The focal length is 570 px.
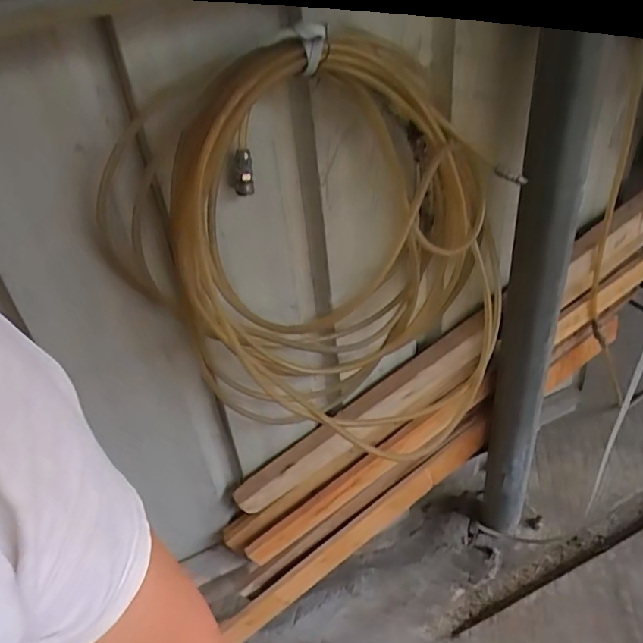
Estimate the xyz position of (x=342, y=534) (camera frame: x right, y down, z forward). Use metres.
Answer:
(0.041, 0.418, 1.109)

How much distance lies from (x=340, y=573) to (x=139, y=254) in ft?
3.10

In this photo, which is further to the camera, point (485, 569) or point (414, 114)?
point (485, 569)

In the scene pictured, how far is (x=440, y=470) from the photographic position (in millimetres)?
1192

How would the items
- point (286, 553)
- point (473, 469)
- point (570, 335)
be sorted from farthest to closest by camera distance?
point (473, 469) → point (570, 335) → point (286, 553)

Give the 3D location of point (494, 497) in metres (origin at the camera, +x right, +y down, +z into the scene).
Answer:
(0.389, 0.396, 1.276)

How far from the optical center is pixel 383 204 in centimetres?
81.3

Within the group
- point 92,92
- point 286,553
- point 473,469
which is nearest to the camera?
point 92,92

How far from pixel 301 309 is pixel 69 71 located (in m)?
0.44

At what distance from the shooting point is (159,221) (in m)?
0.71

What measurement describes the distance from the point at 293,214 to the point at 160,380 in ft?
1.01

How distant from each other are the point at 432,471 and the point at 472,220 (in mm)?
569

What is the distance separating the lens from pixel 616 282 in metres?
1.15

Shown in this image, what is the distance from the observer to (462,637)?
3.866 feet

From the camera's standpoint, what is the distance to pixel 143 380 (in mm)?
815

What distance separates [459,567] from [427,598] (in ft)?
0.34

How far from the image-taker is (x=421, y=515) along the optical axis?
138.8 cm

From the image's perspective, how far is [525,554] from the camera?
127.9 cm

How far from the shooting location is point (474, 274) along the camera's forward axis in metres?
0.93

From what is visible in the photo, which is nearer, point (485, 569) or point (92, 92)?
point (92, 92)

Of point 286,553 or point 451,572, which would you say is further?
point 451,572

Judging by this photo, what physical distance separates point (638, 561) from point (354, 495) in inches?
27.63

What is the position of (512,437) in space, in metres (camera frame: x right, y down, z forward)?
(0.389, 0.236, 1.150)
